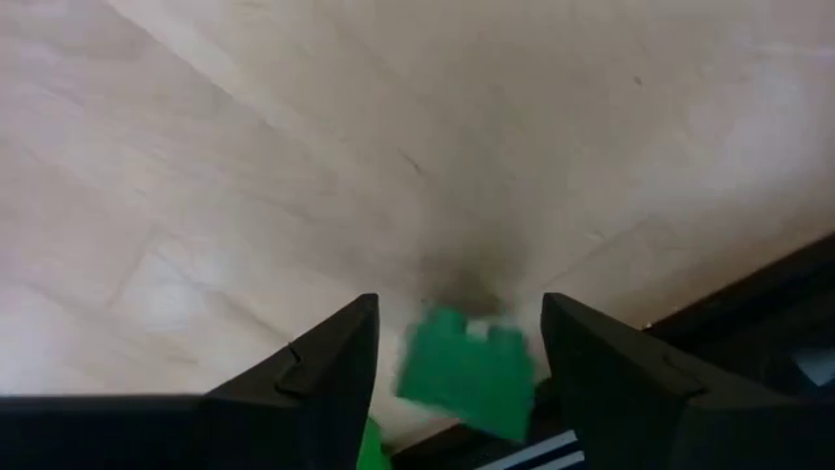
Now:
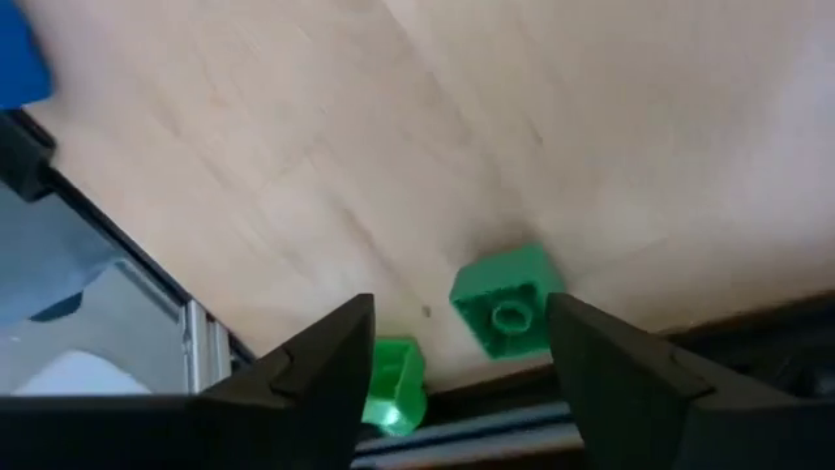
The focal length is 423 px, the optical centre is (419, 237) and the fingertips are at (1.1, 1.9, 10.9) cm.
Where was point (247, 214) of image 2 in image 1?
[107, 326]
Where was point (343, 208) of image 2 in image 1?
[221, 295]
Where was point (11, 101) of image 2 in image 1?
out of view
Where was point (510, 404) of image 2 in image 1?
[485, 456]
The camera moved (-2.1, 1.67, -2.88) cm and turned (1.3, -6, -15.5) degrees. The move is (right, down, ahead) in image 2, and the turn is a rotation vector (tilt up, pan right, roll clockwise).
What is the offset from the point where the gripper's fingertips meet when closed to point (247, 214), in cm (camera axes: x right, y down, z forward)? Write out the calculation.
Same point in image 1: (107, 326)
Lens distortion: small
With the camera's turn undone = (107, 326) rotated by (-1.3, 6, 15.5) degrees = (157, 254)
Shift in x = 157 − 247 = -90 px
Pixels from centre = 157 − 419 = -262 px
Depth = (focal length × move right − pixels from centre × move ahead) ÷ shift = (423 × (-2.1) − (-262) × (-2.88)) ÷ (-90) = (-888.3 − 754.56) ÷ (-90) = -1642.86 ÷ (-90) = 18.3 cm
Right of the camera = (x − centre x) × depth ÷ focal length = (247 − 419) × 18.3 ÷ 423 = -7.4 cm
Down from the camera = (y − centre y) × depth ÷ focal length = (214 − 237) × 18.3 ÷ 423 = -1.0 cm
Offset = (right, down, depth) − fingertips = (-7.4, -1.0, 18.3) − (1.1, 1.9, 10.9) = (-8.5, -2.9, 7.4) cm
Would closing now pinch that exact spot? no
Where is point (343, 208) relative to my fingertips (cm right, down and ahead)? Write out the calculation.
Same point in image 1: (221, 295)
Lens distortion: small
With the camera's turn undone = (221, 295) rotated by (-1.3, 6, 15.5) degrees = (263, 255)
Shift in x = 263 − 343 = -80 px
Pixels from centre = 263 − 419 = -156 px
Depth = (focal length × move right − pixels from centre × move ahead) ÷ shift = (423 × (-2.1) − (-156) × (-2.88)) ÷ (-80) = (-888.3 − 449.28) ÷ (-80) = -1337.58 ÷ (-80) = 16.7 cm
Right of the camera = (x − centre x) × depth ÷ focal length = (343 − 419) × 16.7 ÷ 423 = -3.0 cm
Down from the camera = (y − centre y) × depth ÷ focal length = (208 − 237) × 16.7 ÷ 423 = -1.1 cm
Offset = (right, down, depth) − fingertips = (-3.0, -1.1, 16.7) − (1.1, 1.9, 10.9) = (-4.1, -3.0, 5.8) cm
Would closing now pinch that exact spot? no
